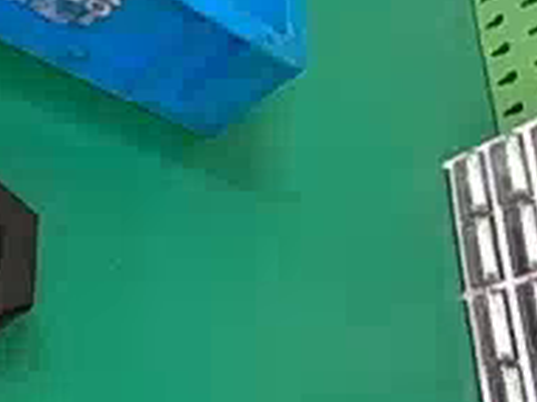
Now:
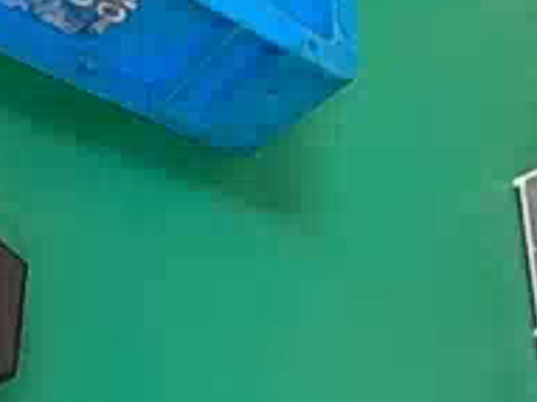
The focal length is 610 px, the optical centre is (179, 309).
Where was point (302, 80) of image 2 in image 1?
[262, 68]
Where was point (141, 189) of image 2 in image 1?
[124, 163]
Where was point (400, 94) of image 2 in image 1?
[343, 85]
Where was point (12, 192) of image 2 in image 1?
[15, 162]
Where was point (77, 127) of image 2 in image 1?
[67, 108]
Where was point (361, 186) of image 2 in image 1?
[311, 166]
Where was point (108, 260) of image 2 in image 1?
[98, 222]
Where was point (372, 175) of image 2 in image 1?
[320, 156]
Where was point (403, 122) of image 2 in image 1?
[346, 110]
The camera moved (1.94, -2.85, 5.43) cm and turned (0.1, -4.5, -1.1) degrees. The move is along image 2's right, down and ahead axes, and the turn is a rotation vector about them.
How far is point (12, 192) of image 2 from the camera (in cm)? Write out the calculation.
Match in image 1: (15, 162)
Lens distortion: small
Corrected for the turn = (15, 162) rotated by (-0.1, 4.5, 1.1) degrees = (68, 163)
Disparity in x = 68 − 12 = 56 px
Pixels from centre = 68 − 179 = -111 px
Depth = (focal length × move right − pixels from centre × move ahead) ÷ disparity = (610 × 1.94 − (-111) × 5.43) ÷ 56 = (1183.4 − (-602.73)) ÷ 56 = 1786.13 ÷ 56 = 31.9 cm
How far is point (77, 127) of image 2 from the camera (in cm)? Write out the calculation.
Match in image 1: (67, 108)
Lens distortion: small
Corrected for the turn = (67, 108) rotated by (-0.1, 4.5, 1.1) degrees = (120, 110)
Disparity in x = 120 − 77 = 43 px
Pixels from centre = 120 − 179 = -59 px
Depth = (focal length × move right − pixels from centre × move ahead) ÷ disparity = (610 × 1.94 − (-59) × 5.43) ÷ 43 = (1183.4 − (-320.37)) ÷ 43 = 1503.77 ÷ 43 = 35.0 cm
